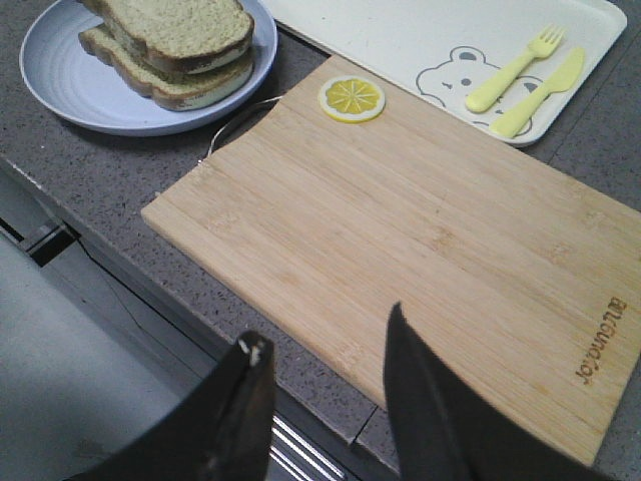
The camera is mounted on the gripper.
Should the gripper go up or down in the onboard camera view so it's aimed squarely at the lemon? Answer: up
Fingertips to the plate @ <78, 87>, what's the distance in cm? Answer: 42.8
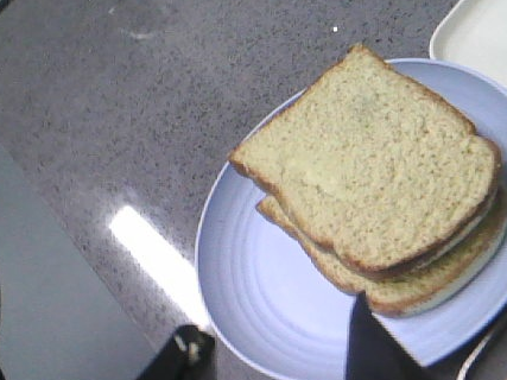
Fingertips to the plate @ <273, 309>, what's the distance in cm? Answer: 26.1
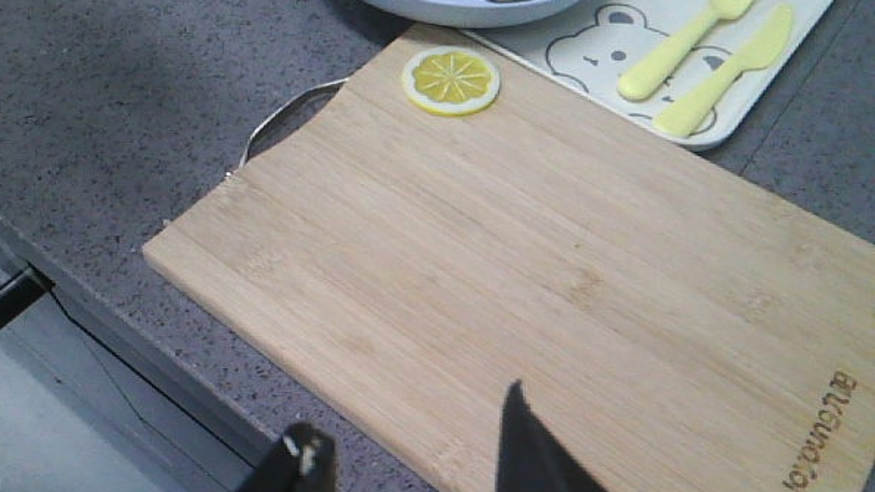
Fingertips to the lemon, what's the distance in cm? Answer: 35.0
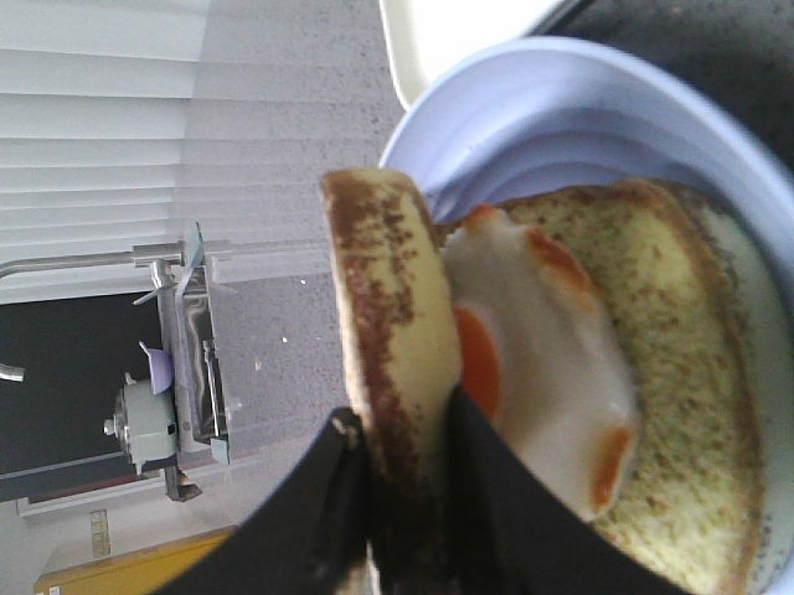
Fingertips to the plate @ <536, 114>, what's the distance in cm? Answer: 11.2
